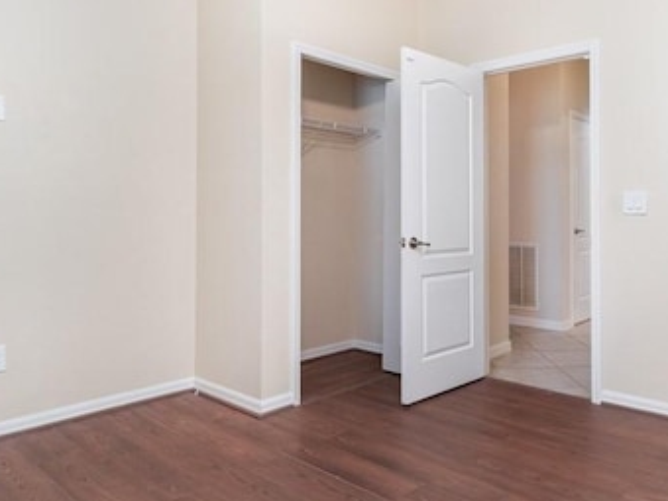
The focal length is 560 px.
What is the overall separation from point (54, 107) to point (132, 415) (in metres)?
1.73

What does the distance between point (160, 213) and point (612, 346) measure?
9.29 feet

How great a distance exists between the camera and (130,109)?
11.3 ft

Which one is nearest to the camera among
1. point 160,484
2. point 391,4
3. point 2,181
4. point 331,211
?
point 160,484

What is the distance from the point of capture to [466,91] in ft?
11.7

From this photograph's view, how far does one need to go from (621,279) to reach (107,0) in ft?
11.1

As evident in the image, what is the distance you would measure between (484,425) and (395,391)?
0.75 m

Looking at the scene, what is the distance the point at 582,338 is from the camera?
15.8 feet

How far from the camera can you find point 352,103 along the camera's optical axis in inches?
181

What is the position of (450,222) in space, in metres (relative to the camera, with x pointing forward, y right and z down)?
(3.50, 0.77, -0.18)

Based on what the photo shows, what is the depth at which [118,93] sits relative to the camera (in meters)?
3.39

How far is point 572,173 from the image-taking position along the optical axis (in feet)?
17.4

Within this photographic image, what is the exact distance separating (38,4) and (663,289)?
3686 millimetres

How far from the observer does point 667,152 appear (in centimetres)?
281

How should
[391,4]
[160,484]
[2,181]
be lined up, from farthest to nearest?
[391,4], [2,181], [160,484]

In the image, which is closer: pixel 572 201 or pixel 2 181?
pixel 2 181

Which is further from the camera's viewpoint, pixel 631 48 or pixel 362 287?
pixel 362 287

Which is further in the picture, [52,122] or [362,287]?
[362,287]

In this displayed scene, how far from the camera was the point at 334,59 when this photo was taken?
3.47 m

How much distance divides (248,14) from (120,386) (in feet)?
7.46

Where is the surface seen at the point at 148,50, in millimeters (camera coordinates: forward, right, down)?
(3495, -1097, -1227)

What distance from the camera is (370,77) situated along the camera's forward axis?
4.14 m

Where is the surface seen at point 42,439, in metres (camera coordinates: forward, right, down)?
(3.07, -1.40, 0.91)
